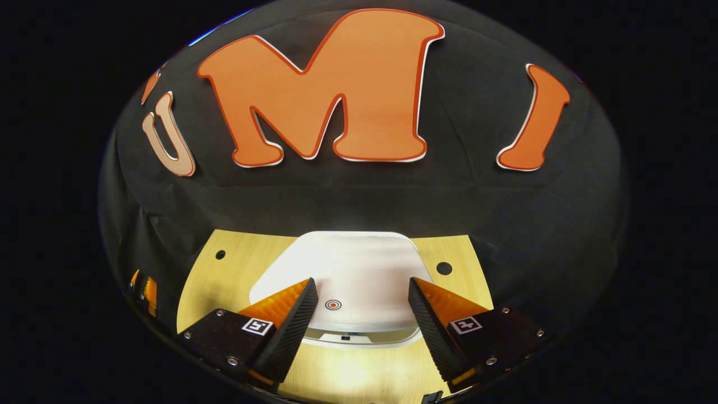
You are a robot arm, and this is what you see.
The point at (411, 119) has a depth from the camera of 21.6 cm.
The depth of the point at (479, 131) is 21.6 cm.
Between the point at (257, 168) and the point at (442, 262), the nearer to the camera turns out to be the point at (257, 168).
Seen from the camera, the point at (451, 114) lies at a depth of 20.1 cm.
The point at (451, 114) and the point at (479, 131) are 6.3 cm apart.
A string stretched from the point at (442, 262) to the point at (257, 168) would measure 57.2 cm.
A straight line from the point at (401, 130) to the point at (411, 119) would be 2.4 cm long.
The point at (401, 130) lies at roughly 23.3 cm from the camera.
